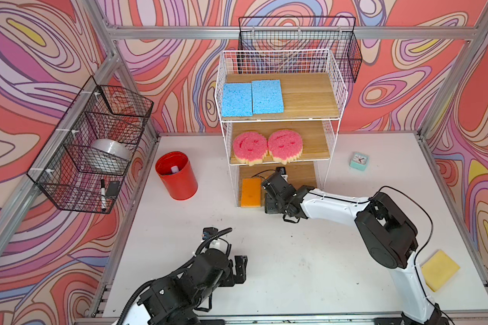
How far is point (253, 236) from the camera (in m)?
0.933
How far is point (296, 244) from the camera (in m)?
0.912
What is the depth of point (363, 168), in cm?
110.9
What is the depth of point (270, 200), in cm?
89.1
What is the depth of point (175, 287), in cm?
56.4
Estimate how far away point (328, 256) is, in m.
0.892
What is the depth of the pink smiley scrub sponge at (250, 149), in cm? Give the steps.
Physical span ≈ 9.7 cm
Edge pixels: (233, 149), (267, 149)
Span in the image = 267 − 233 = 34 px
Focal length ≈ 280 px
Depth = focal length × physical span ÷ span in the image = 280 × 9.7 ÷ 34 = 79.9 cm
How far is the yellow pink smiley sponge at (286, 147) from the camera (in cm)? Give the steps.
Physical span ≈ 10.3 cm
Edge pixels: (268, 147), (304, 147)
Span in the image = 304 − 268 = 36 px
Depth = focal length × physical span ÷ span in the image = 280 × 10.3 ÷ 36 = 80.1 cm
